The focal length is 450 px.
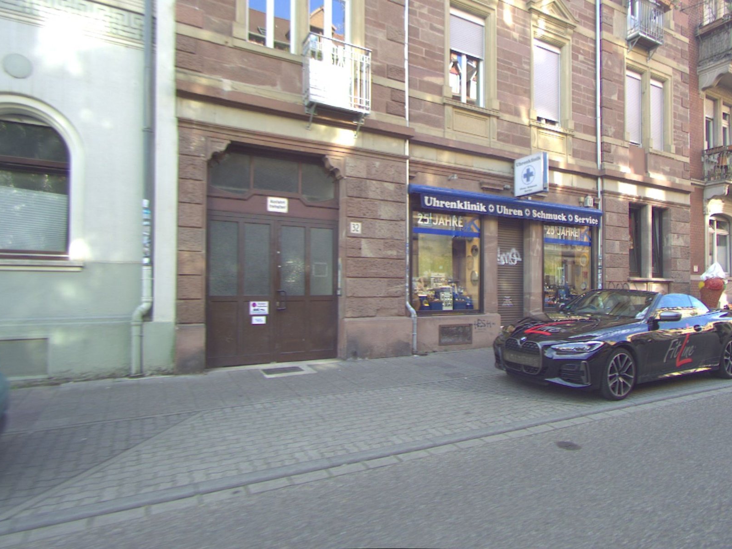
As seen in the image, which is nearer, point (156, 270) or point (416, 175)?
point (156, 270)

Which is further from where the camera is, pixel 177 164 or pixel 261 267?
pixel 261 267

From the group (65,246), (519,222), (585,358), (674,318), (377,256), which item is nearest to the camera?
(585,358)

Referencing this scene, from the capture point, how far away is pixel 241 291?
758 cm

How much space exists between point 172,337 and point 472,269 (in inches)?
247

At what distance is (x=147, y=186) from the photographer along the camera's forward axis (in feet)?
22.6

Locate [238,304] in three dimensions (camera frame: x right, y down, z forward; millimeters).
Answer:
(-2093, 485, 7577)

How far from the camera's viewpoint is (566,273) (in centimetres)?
1216

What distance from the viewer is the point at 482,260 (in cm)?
972

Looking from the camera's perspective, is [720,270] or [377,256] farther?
[720,270]

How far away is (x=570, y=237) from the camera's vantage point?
11037 millimetres

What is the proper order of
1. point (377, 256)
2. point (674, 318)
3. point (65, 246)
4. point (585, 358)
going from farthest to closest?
1. point (377, 256)
2. point (65, 246)
3. point (674, 318)
4. point (585, 358)

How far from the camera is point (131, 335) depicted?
21.8 feet

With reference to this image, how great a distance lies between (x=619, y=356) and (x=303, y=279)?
5064 millimetres

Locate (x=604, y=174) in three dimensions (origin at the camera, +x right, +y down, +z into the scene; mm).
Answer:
(6252, -2514, 11431)

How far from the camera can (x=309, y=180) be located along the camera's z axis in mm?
10019

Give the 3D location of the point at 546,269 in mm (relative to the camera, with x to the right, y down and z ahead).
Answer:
(4766, -136, 11561)

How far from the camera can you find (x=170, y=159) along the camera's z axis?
273 inches

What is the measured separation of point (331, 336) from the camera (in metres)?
8.25

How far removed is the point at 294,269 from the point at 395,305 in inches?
77.9

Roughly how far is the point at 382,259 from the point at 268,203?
2231mm

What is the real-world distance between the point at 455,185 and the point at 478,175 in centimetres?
68

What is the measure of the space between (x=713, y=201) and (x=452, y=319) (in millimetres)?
11221
